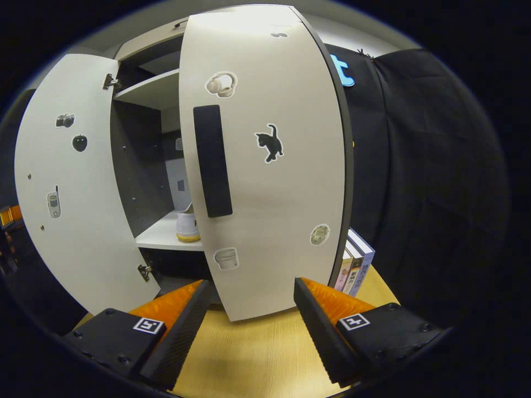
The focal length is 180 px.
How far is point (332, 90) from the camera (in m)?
0.219
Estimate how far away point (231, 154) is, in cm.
23.4
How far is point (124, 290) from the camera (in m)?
0.305
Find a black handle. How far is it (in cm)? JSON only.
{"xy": [206, 114], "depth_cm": 20.6}
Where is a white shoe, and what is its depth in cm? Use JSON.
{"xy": [186, 225], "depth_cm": 37.3}
